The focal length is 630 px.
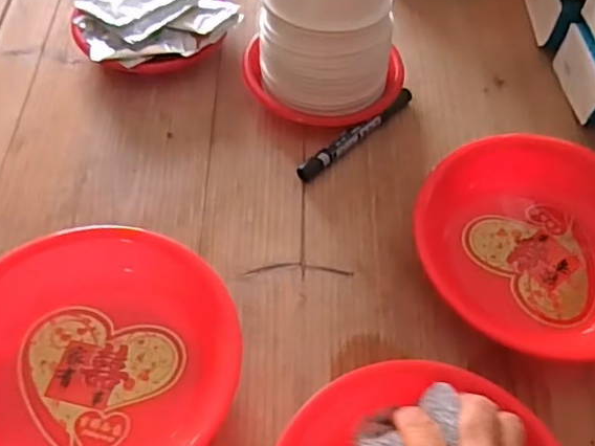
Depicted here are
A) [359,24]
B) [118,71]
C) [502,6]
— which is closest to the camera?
[359,24]

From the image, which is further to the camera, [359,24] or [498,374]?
[359,24]

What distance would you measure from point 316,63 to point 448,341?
0.815 ft

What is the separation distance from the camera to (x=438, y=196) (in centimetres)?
46.9

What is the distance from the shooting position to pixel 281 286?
1.541 feet

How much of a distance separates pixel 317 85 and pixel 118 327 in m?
0.254

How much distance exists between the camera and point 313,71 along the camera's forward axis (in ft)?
1.723

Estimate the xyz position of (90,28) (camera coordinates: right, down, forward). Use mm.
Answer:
(-190, -178, 591)

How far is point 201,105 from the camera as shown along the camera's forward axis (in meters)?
0.572

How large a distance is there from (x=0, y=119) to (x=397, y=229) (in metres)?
0.354

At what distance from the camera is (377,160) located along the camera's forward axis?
53.8 cm

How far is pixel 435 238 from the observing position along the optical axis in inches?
18.31

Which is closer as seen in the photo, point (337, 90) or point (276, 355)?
point (276, 355)

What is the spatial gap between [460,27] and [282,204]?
289 millimetres

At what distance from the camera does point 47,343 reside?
0.436 metres

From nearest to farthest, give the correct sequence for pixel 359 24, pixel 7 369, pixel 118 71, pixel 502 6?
1. pixel 7 369
2. pixel 359 24
3. pixel 118 71
4. pixel 502 6

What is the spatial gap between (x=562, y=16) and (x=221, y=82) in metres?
0.324

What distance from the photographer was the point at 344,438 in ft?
1.250

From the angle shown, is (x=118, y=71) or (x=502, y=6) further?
(x=502, y=6)

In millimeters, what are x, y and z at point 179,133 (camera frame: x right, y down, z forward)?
(-102, -77, 549)

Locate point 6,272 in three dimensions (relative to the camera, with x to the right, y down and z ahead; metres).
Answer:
(-0.197, 0.034, 0.431)

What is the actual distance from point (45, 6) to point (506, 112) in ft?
1.516

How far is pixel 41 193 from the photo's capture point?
1.680 feet
